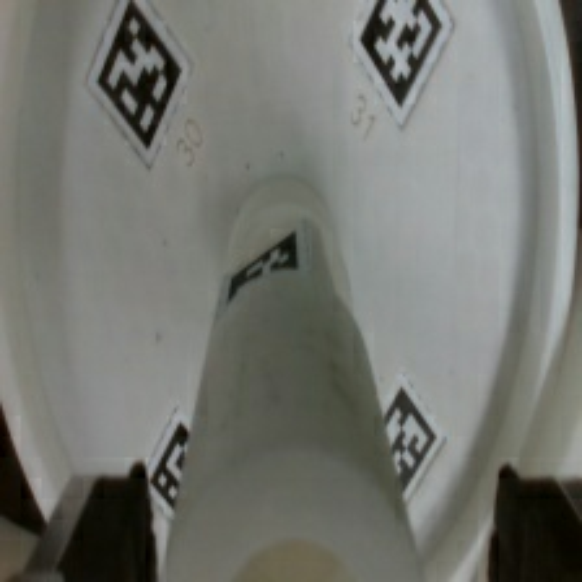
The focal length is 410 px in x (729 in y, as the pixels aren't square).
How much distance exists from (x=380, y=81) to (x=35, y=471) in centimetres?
14.9

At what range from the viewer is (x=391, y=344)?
162 millimetres

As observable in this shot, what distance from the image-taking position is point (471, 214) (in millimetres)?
153

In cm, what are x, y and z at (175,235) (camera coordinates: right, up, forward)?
(-4.4, 1.1, 15.0)

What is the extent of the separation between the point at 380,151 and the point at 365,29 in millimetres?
24

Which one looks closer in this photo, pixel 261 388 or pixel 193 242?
pixel 261 388

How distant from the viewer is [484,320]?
0.161 meters

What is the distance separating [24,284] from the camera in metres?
0.148

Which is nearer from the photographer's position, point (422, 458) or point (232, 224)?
point (232, 224)

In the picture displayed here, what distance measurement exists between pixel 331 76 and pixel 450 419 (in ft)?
0.301

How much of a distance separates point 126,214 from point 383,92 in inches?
3.73

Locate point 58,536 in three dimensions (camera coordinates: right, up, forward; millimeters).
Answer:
(-39, -23, 67)

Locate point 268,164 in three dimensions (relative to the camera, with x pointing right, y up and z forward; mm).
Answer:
(-9, 24, 147)

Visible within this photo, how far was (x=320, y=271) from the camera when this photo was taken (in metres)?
0.098

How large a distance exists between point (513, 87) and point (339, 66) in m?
0.062

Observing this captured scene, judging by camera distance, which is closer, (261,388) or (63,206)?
(261,388)

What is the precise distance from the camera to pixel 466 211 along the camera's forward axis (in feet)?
0.502

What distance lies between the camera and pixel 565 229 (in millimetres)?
144

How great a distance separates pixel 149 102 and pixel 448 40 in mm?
103

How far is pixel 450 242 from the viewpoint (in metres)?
0.155

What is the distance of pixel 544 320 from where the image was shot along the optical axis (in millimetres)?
153

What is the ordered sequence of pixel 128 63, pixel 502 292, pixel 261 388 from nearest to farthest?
pixel 261 388 < pixel 128 63 < pixel 502 292

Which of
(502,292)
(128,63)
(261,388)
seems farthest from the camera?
(502,292)
